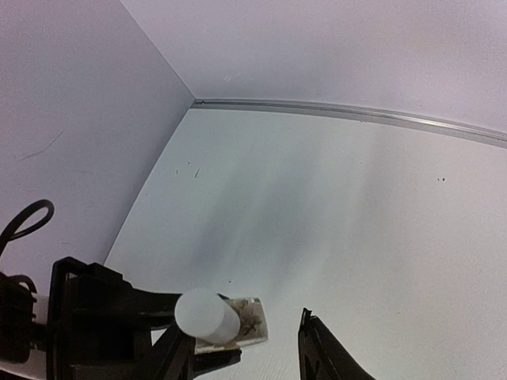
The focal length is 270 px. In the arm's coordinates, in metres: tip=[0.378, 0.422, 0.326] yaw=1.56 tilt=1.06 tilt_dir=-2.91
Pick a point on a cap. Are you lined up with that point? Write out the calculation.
Cap: pixel (207, 317)
Going straight down, the gripper lands at: (253, 326)
Gap right in the picture: about -0.008 m
Gap up in the picture: about 0.002 m
Picture right, in the arm's axes = (cos(yaw), sin(yaw)) = (cos(1.56), sin(1.56)) = (0.011, 1.000)
Picture up, in the arm's axes = (-sin(yaw), cos(yaw)) = (-1.000, 0.011)
Move = gap right * picture right + gap up * picture up = -0.008 * (0.011, 1.000) + 0.002 * (-1.000, 0.011) = (-0.002, -0.008) m
Goal = tip + move = (0.378, 0.422) + (-0.002, -0.008) = (0.376, 0.414) m
Length of the move = sqrt((-0.002)^2 + (-0.008)^2) = 0.008 m
Lined up (within 0.02 m)? 0.008 < 0.02, so yes
